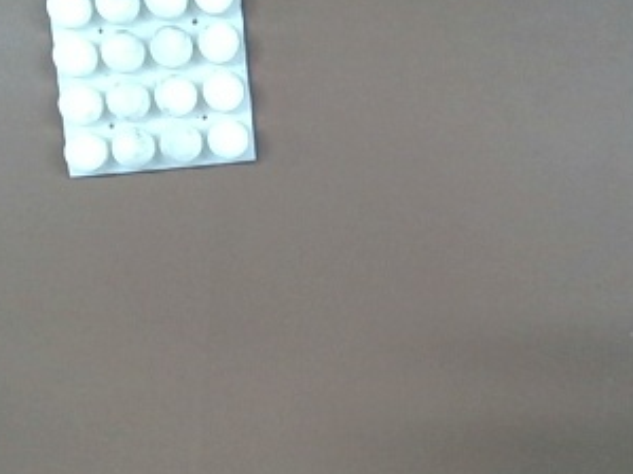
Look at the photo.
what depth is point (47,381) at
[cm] Approx. 57.1 centimetres
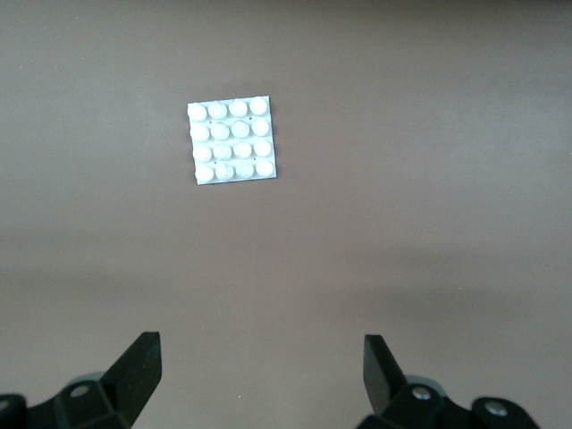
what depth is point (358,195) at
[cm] Approx. 56.1 centimetres
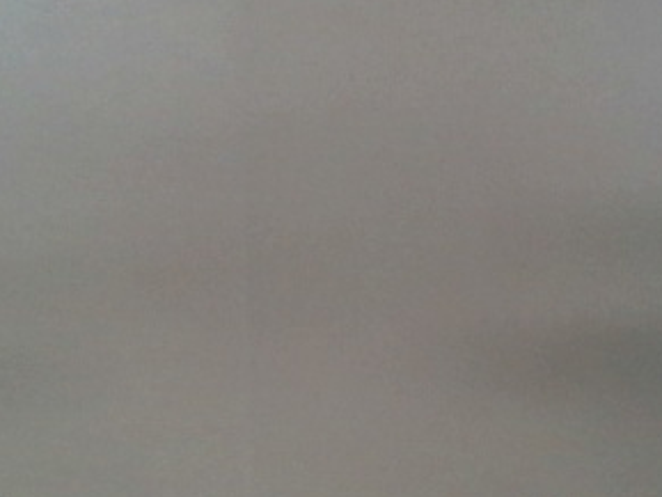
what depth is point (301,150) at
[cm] Approx. 52.1 centimetres
